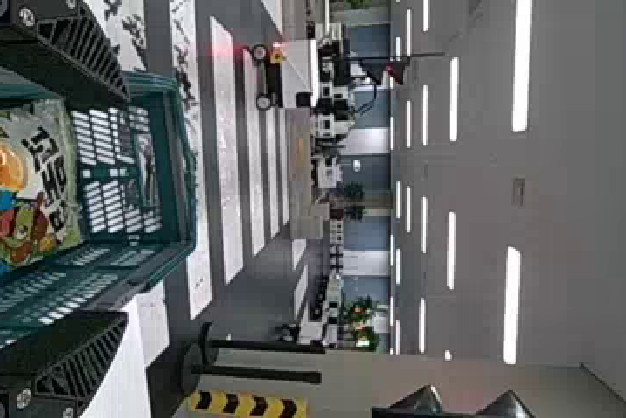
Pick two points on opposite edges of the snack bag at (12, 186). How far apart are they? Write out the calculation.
Actual span ~ 14.3 cm
Opposite edges: (8, 114), (18, 267)
Span in the image = sqrt((18 - 8)**2 + (267 - 114)**2) = 153 px
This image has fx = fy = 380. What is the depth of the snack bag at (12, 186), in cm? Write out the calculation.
Distance = focal length * actual span / span in the image = 380 * 14.3 / 153 = 35.5 cm
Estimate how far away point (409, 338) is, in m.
9.782
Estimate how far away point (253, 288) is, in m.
4.175
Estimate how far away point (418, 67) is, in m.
8.620
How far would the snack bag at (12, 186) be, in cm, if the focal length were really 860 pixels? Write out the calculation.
Distance = focal length * actual span / span in the image = 860 * 14.3 / 153 = 80.4 cm
